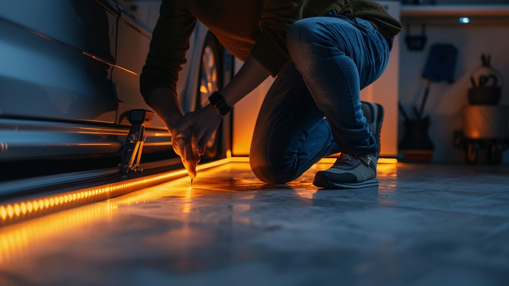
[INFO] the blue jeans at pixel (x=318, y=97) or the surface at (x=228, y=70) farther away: The surface at (x=228, y=70).
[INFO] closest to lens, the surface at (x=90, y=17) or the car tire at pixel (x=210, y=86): The surface at (x=90, y=17).
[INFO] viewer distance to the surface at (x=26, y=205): 1.4 meters.
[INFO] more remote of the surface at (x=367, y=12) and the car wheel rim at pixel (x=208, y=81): The car wheel rim at pixel (x=208, y=81).
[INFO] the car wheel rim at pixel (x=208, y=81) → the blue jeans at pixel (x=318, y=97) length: 1.2 meters.
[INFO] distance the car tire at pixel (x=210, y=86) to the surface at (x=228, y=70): 0.4 meters.
